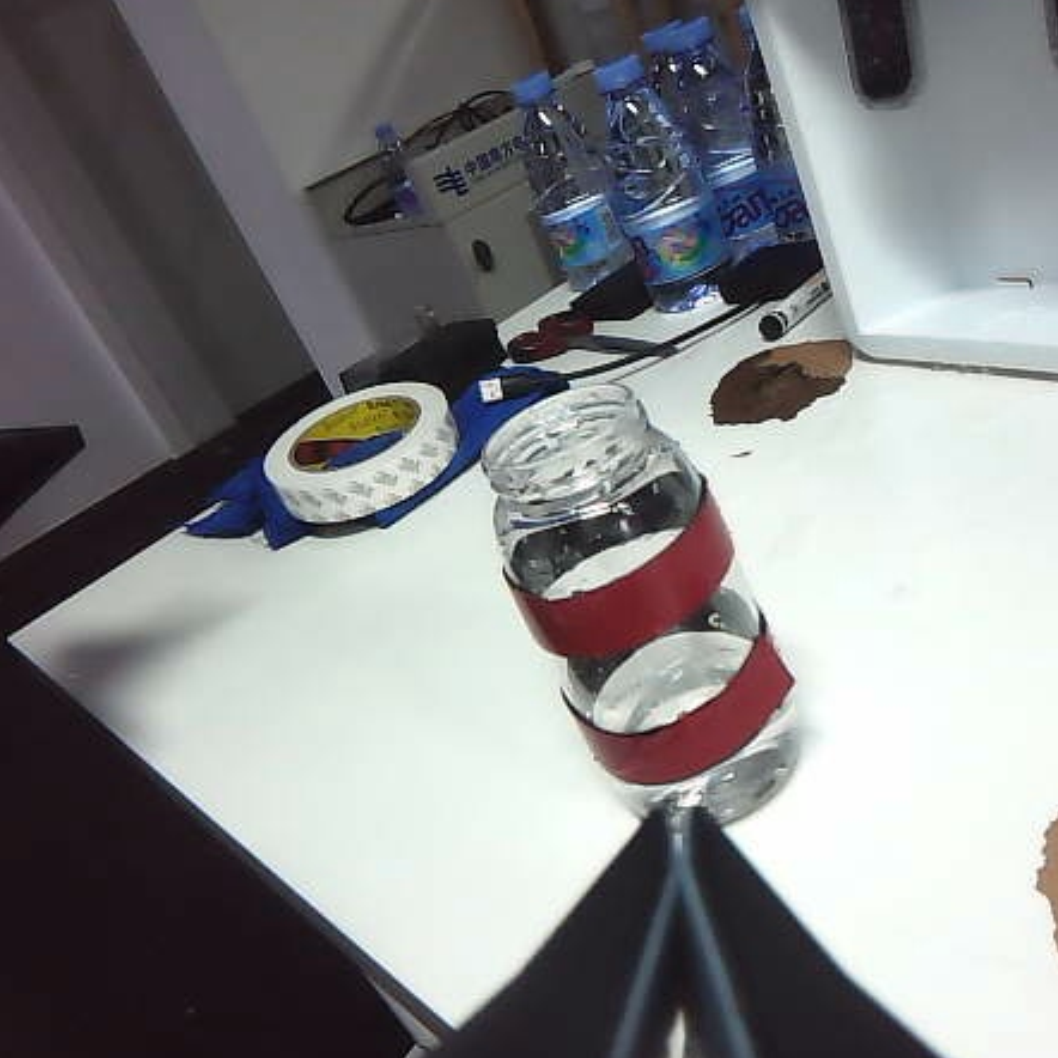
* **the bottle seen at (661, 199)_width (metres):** 0.063
